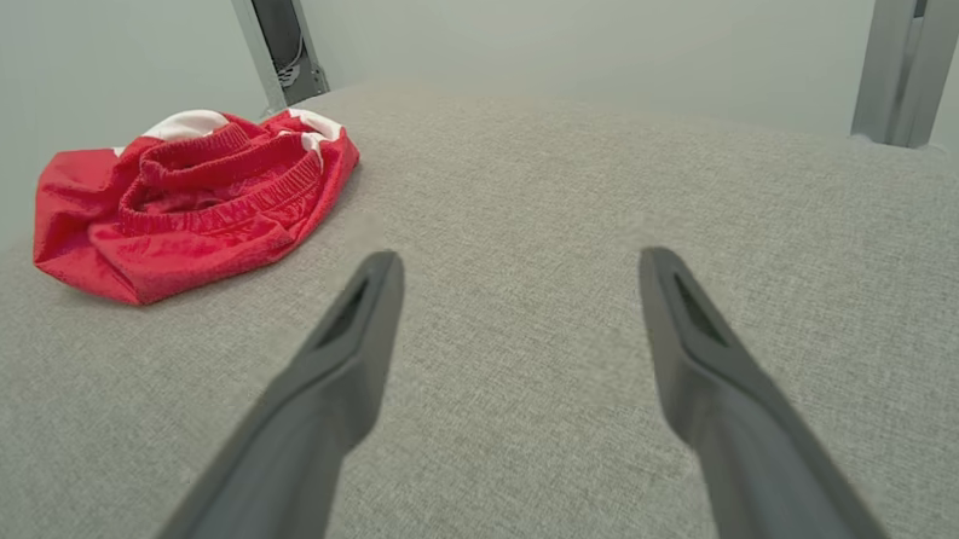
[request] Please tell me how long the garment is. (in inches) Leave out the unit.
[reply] 7.8
